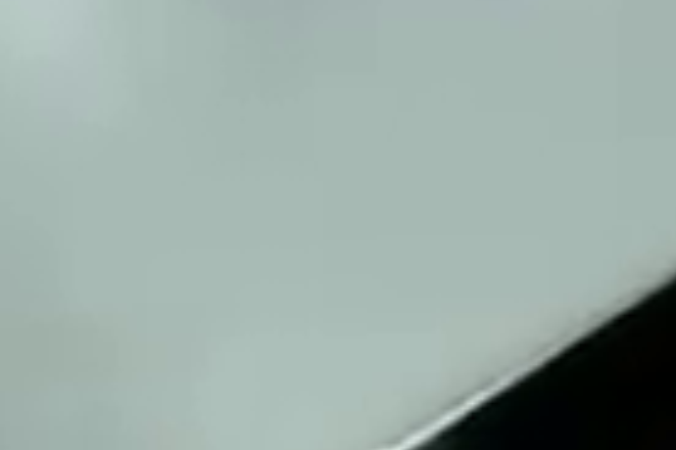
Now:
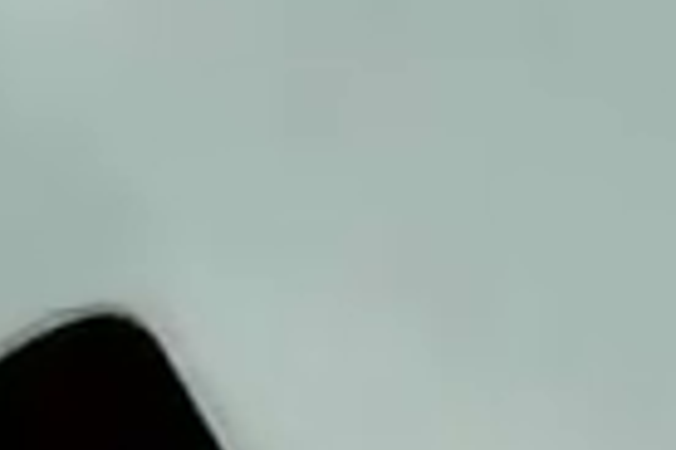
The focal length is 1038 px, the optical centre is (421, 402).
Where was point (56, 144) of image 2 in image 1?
[660, 75]
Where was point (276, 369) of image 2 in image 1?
out of view
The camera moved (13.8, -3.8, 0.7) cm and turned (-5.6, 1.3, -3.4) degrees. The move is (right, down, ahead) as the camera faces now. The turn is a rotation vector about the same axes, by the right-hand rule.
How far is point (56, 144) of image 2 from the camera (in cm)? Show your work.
Match in image 1: (660, 75)
Lens distortion: too large to triangulate
Estimated depth ~ 21.8 cm
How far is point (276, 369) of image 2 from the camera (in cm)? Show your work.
Match in image 1: out of view, so can't triangulate
Estimated depth ~ 18.0 cm
